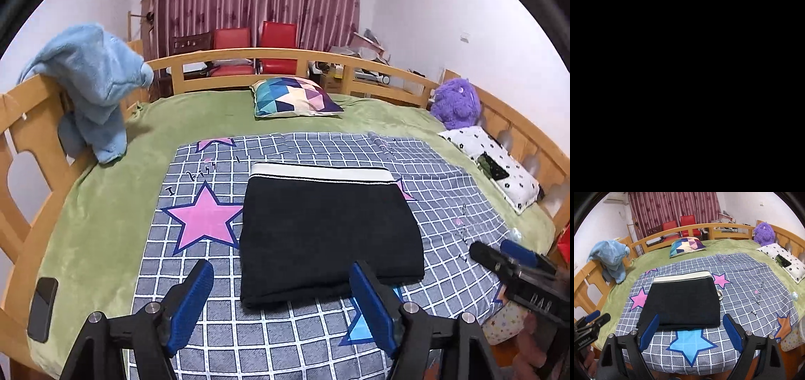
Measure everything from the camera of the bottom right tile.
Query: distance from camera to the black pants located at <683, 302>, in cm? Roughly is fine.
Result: 35 centimetres.
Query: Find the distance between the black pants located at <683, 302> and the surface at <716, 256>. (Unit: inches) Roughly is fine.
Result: 20 inches.
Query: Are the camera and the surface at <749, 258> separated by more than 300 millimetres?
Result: Yes.
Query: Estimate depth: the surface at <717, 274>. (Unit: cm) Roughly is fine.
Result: 51 centimetres.
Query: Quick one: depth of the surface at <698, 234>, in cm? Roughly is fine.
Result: 164 centimetres.
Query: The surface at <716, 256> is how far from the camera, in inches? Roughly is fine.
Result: 27 inches.
